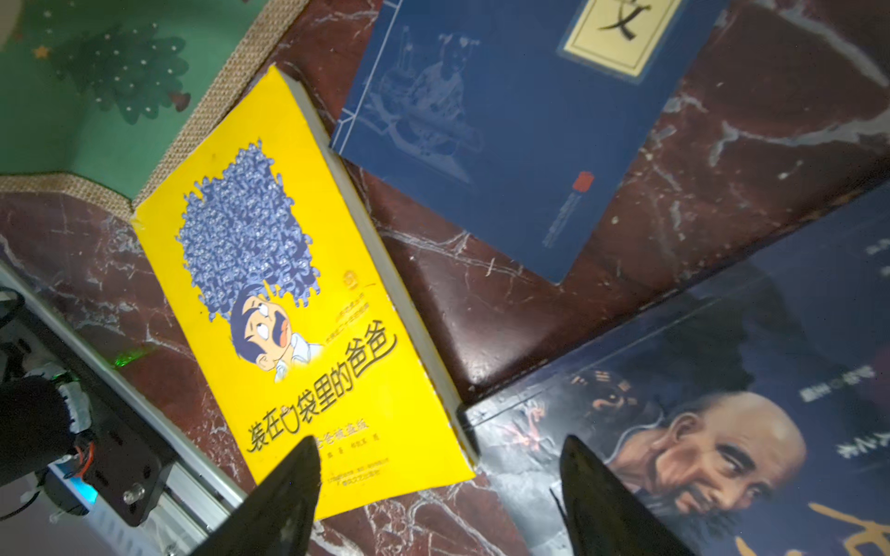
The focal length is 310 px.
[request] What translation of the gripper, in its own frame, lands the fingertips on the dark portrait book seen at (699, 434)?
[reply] 4.3 in to the right; 1.0 in down; 1.1 in forward
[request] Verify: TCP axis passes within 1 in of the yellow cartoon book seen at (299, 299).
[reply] Nope
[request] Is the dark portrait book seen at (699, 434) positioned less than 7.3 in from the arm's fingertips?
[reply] Yep
